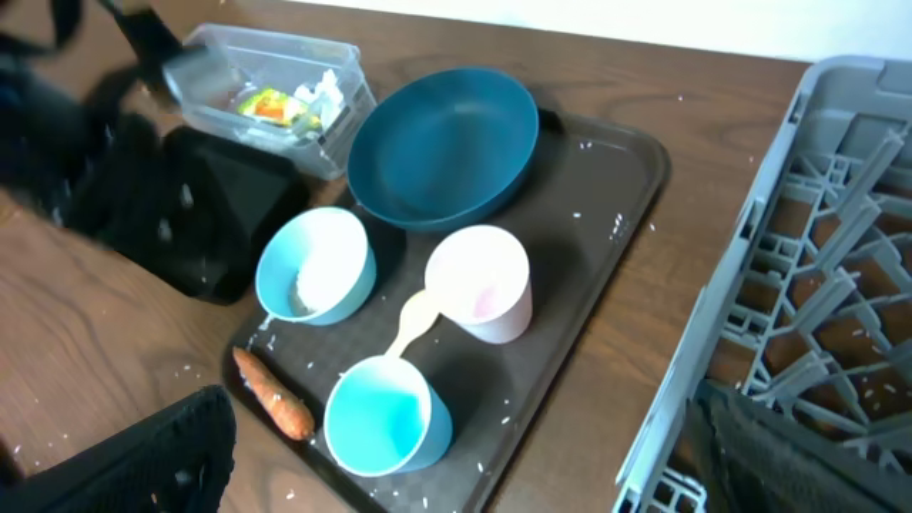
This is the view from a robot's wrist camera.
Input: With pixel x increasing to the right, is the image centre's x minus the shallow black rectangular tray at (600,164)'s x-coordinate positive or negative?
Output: negative
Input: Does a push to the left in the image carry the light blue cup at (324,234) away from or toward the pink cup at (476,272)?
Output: away from
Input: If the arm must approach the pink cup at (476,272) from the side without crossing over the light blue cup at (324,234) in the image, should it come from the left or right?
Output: right
